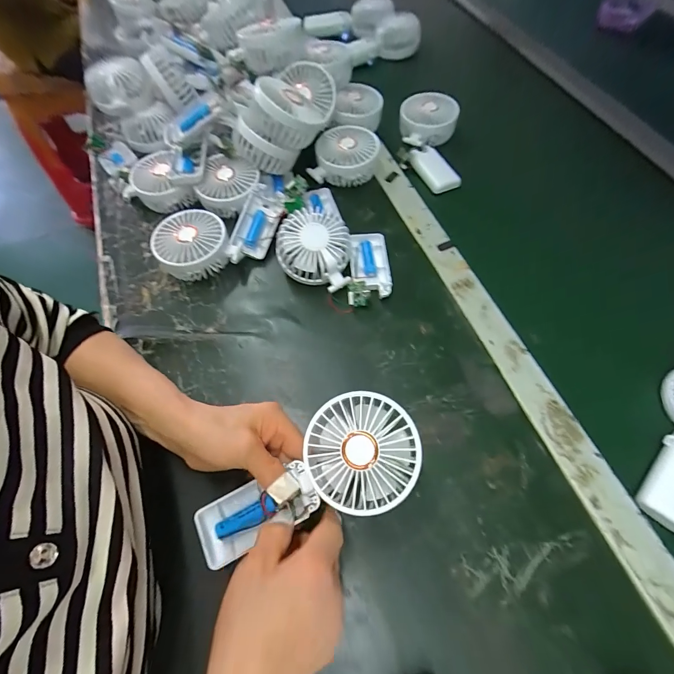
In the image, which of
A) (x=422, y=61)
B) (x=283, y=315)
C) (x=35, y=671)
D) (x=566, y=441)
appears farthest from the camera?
(x=422, y=61)

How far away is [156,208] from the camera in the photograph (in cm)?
49.5

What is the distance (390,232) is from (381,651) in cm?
43.4

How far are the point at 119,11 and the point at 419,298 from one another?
0.833m

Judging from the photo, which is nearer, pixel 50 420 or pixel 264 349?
pixel 50 420

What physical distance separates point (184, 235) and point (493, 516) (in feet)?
1.464

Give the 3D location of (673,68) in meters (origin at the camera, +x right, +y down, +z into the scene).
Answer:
(0.705, -0.564, 0.750)

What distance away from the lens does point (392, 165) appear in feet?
1.766

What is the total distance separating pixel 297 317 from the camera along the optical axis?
0.414 metres

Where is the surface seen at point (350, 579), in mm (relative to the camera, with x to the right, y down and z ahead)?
(11, 204, 295)

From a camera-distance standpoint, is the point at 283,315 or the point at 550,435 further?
the point at 283,315

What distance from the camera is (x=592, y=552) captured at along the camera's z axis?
0.302 metres

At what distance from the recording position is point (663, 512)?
31.4cm

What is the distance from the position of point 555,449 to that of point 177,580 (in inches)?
14.20

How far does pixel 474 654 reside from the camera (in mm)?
268

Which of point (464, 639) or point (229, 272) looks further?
point (229, 272)

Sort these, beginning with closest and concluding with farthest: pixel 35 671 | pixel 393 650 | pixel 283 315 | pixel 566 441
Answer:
pixel 35 671
pixel 393 650
pixel 566 441
pixel 283 315

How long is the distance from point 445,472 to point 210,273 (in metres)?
0.355

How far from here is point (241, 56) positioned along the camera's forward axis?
1.649 feet

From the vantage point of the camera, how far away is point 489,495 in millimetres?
322

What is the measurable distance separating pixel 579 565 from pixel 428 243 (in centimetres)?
36.6

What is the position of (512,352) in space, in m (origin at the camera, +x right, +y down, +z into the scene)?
(0.191, 0.016, 0.386)

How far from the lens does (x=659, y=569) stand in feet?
0.955
